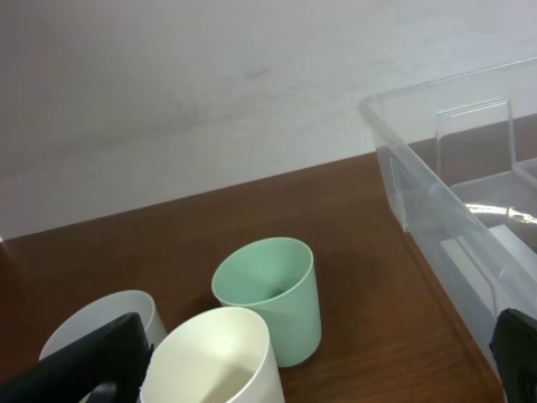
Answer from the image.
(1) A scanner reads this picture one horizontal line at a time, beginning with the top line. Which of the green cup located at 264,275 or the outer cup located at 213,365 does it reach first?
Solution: the green cup
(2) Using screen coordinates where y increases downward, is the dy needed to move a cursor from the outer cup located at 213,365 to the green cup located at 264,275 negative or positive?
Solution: negative
